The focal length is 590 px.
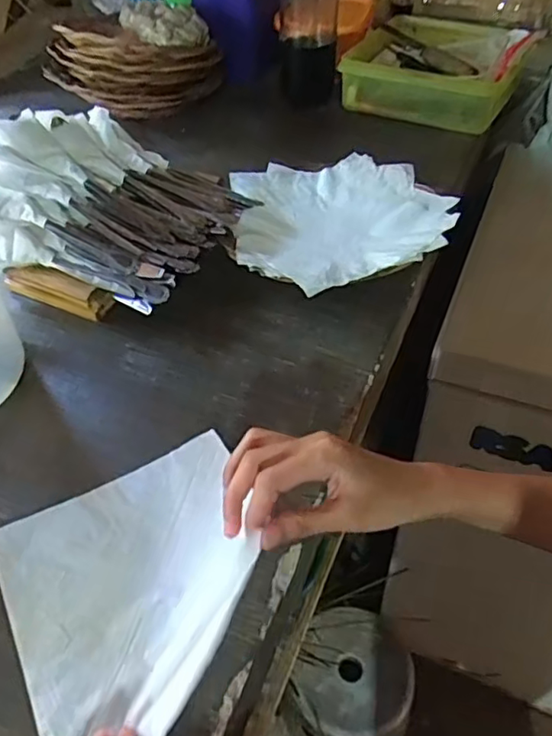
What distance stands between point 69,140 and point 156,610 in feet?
1.55

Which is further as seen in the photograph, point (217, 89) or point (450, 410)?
point (217, 89)

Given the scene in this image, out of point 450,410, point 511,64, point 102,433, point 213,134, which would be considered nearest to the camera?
point 102,433

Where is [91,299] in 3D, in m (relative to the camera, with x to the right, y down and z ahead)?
(-0.174, -0.065, 0.555)

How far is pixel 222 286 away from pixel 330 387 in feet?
0.51

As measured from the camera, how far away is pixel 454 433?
28.97 inches

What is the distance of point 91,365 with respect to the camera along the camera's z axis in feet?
1.75

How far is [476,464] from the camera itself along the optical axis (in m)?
0.75

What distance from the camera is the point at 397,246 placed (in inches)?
23.44

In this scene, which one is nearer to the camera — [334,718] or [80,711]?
[80,711]

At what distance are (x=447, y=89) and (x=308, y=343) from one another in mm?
477

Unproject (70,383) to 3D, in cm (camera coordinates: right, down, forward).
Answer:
(-18.1, 1.3, 52.1)

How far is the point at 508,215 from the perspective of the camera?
917mm

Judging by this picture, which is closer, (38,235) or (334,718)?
(38,235)

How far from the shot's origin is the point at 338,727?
1.03 meters

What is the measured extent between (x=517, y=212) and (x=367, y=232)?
1.336ft

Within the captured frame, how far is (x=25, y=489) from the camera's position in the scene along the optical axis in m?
0.44

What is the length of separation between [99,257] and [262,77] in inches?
18.88

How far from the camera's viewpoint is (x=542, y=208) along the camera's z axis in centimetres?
94.2

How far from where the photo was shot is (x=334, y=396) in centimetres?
50.5

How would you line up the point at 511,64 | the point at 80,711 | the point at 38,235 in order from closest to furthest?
the point at 80,711
the point at 38,235
the point at 511,64

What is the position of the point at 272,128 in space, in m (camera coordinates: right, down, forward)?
(-0.005, -0.377, 0.926)

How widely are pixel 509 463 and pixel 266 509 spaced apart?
0.49m
